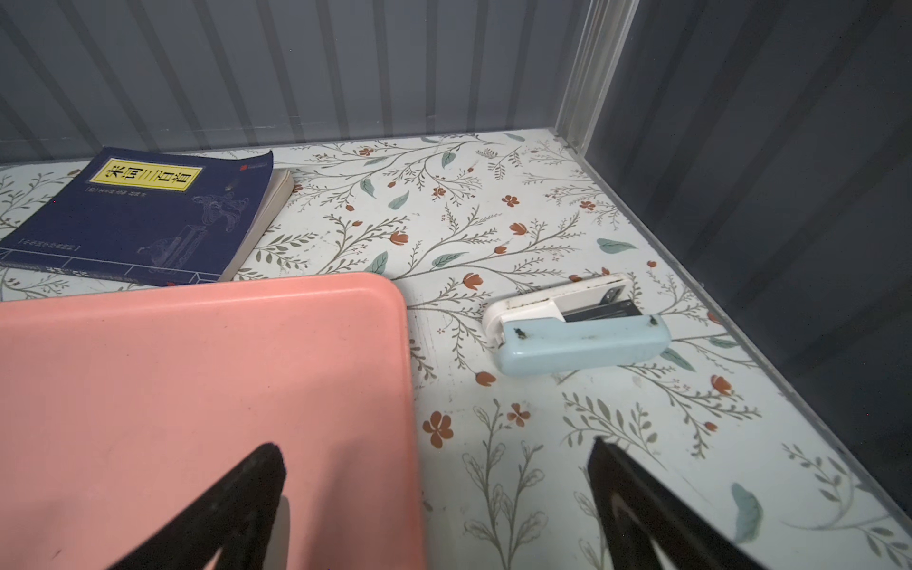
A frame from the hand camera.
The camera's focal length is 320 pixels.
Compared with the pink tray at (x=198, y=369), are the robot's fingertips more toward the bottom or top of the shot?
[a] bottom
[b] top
a
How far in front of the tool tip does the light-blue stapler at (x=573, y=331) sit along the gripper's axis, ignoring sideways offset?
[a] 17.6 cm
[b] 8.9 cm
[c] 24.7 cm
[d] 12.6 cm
b
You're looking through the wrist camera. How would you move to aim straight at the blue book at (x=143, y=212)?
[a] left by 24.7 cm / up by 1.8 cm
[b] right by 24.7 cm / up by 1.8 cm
a
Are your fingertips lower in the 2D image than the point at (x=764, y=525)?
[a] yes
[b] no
b
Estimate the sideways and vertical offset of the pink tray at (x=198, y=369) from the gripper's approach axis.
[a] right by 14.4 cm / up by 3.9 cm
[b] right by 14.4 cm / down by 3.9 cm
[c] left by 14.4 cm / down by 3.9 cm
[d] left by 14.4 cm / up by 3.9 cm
c
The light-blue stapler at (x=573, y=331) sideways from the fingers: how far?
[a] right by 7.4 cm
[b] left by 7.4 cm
a
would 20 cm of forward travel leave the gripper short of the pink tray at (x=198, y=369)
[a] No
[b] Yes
a
